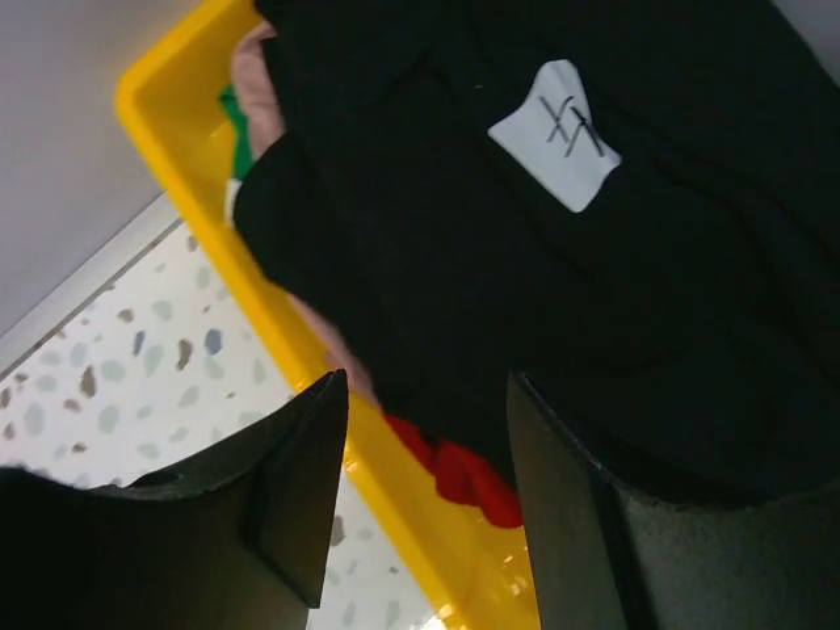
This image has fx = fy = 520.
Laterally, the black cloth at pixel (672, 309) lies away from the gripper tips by 9.2 cm right.
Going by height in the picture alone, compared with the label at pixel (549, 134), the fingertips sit lower.
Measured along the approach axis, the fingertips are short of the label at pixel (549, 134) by 10.2 cm.
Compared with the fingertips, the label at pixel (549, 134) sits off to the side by 4.7 cm right.
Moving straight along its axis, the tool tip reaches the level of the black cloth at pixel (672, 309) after 4.6 cm.
